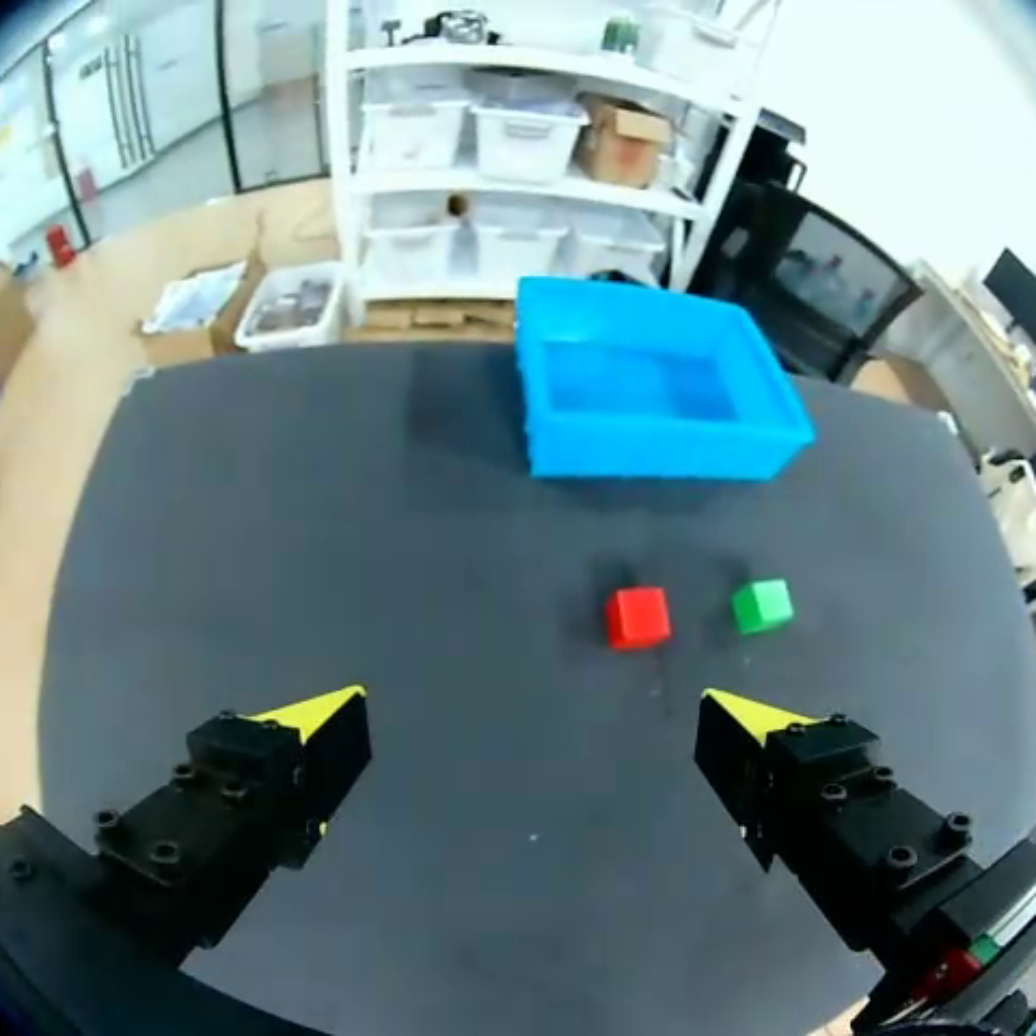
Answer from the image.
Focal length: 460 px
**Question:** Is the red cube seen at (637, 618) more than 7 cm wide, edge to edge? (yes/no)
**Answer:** no

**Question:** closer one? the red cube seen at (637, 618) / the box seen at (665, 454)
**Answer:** red cube

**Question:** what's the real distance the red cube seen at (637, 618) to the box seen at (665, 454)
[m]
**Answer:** 0.126

